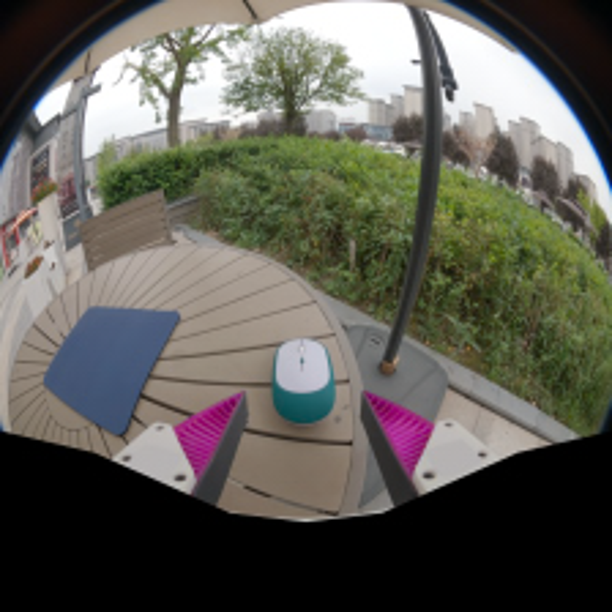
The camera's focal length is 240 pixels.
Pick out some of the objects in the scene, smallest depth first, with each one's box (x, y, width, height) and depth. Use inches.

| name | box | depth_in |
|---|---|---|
| teal and white mouse | [273, 339, 63, 87] | 7.8 |
| black umbrella pole | [380, 5, 63, 369] | 25.8 |
| brown wooden chair | [79, 191, 96, 79] | 32.7 |
| gray umbrella base | [347, 325, 101, 183] | 35.8 |

